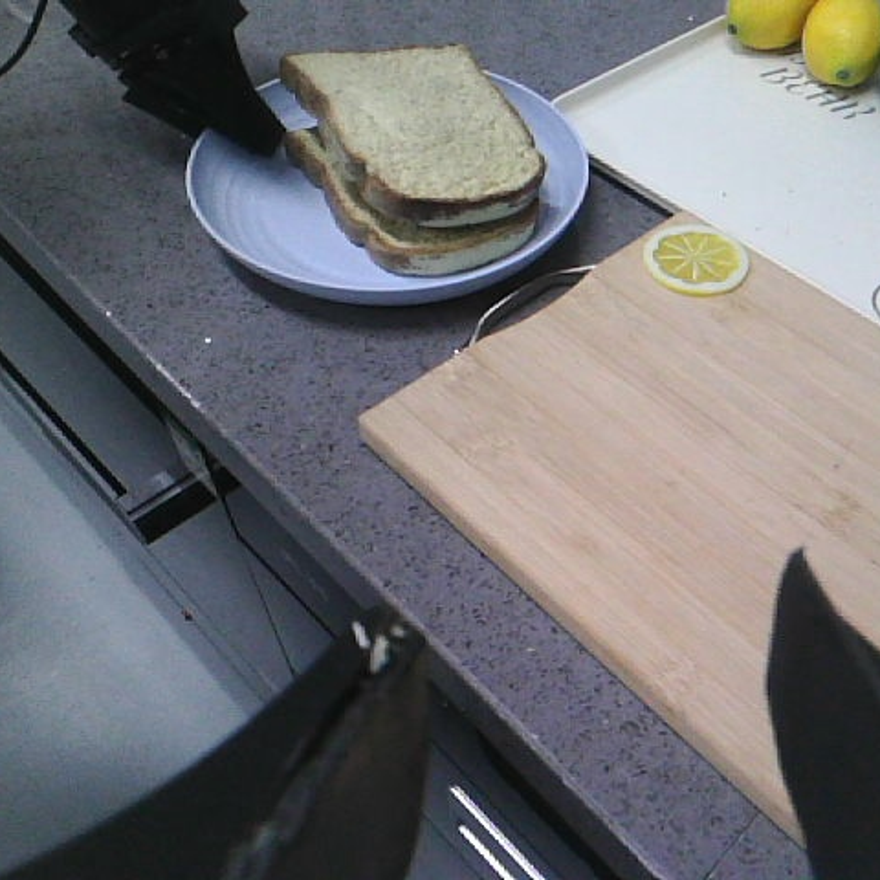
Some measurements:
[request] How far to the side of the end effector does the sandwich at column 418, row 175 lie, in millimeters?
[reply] left by 87 mm
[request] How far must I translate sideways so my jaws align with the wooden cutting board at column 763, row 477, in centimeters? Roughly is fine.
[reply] right by 8 cm
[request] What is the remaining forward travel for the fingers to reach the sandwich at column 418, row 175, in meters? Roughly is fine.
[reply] about 0.39 m
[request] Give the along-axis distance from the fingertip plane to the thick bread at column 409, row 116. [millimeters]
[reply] about 431 mm
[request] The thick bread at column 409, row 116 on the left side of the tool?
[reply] yep
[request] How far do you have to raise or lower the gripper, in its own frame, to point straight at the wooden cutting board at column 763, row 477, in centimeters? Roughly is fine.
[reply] down by 10 cm
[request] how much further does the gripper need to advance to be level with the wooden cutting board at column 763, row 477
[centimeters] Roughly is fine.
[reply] about 27 cm
